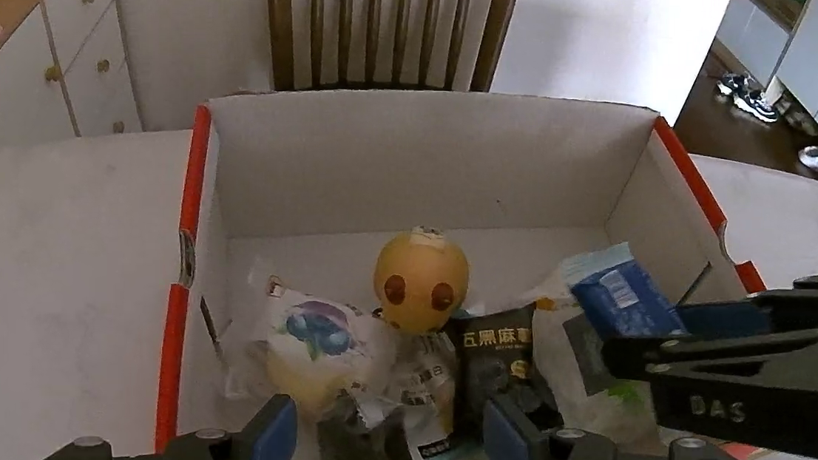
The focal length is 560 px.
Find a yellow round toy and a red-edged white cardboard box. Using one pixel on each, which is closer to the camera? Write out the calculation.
Yellow round toy: at (422, 284), depth ≈ 25.1 cm
Red-edged white cardboard box: at (189, 225), depth ≈ 22.2 cm
Depths: 22.2 < 25.1
Closer: red-edged white cardboard box
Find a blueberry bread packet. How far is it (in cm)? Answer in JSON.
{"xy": [315, 345], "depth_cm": 25.9}
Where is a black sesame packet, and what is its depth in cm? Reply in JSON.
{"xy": [496, 367], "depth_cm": 25.9}
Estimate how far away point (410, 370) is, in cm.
27.7
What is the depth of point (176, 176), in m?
0.39
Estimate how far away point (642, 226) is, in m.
0.34
